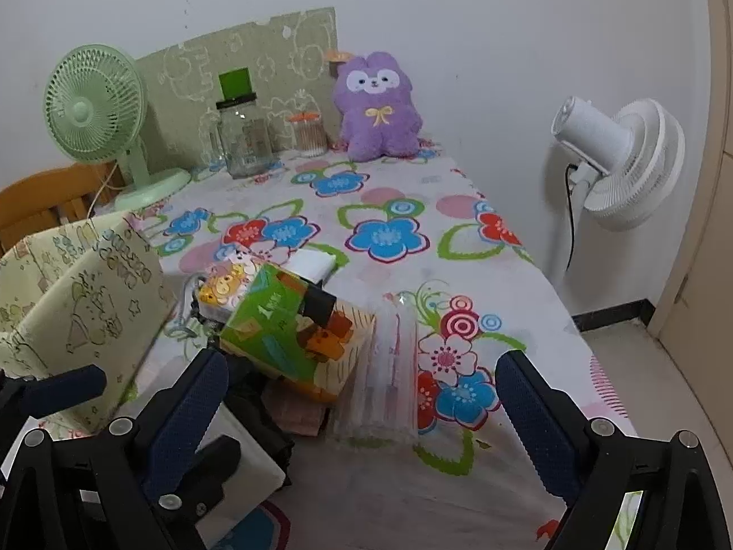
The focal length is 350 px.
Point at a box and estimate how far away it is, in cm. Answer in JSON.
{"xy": [302, 334], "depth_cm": 17.5}
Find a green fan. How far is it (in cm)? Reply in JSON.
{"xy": [95, 95], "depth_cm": 38.5}
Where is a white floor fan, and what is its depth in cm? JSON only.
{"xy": [632, 154], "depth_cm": 46.9}
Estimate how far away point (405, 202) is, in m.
0.402
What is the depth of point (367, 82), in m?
0.534
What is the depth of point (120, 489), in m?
0.044
